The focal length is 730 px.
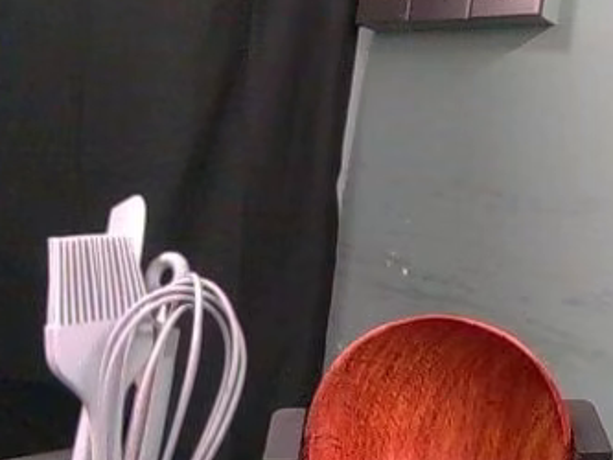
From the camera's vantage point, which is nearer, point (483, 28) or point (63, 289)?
point (63, 289)

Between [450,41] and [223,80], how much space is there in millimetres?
270

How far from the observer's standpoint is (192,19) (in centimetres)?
82.9

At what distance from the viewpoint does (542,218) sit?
0.73m

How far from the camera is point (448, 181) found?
2.697 ft

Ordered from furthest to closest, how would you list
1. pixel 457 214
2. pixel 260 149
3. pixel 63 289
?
pixel 260 149 > pixel 457 214 > pixel 63 289

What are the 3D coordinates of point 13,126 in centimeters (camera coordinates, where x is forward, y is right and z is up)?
(76.9, -29.8, 10.8)

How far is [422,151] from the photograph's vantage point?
33.49 inches

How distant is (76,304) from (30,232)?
0.58 metres

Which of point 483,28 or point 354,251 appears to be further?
point 354,251

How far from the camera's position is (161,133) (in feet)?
2.75

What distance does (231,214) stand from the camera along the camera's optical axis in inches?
35.07

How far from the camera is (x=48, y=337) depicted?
25.6 centimetres

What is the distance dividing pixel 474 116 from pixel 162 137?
354mm

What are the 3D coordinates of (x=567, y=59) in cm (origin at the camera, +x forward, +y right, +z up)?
(71.3, 26.9, 17.5)

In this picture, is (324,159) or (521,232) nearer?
(521,232)

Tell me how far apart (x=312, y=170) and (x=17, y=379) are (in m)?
0.40

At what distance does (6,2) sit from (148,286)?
0.57m

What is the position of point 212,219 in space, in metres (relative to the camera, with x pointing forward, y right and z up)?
(0.886, -0.110, 0.014)

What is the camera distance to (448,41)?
82.3cm

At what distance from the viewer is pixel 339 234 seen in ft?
3.10

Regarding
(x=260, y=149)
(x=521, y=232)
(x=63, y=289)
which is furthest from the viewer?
(x=260, y=149)

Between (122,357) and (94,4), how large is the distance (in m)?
0.62
